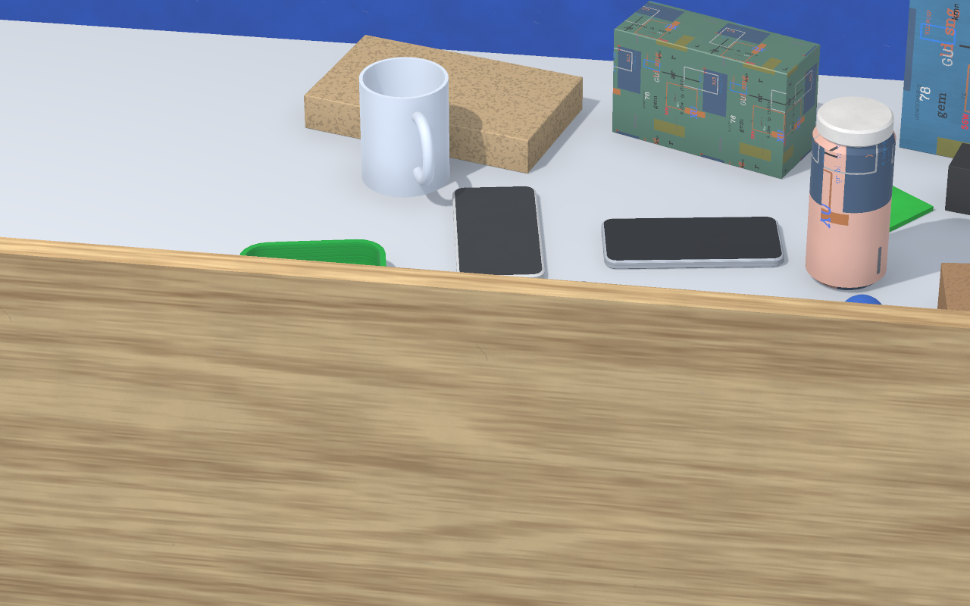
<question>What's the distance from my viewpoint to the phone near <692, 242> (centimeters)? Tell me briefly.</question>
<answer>Looks like 263 cm.</answer>
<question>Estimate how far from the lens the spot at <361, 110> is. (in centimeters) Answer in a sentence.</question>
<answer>It's about 269 cm away.</answer>
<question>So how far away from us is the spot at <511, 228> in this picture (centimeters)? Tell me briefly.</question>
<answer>265 cm.</answer>
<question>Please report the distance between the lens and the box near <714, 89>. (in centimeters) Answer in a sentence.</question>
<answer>The box near <714, 89> sits about 273 cm away.</answer>
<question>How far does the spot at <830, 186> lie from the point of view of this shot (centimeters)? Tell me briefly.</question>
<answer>253 cm or so.</answer>
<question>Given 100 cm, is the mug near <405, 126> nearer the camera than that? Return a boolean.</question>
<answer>false</answer>
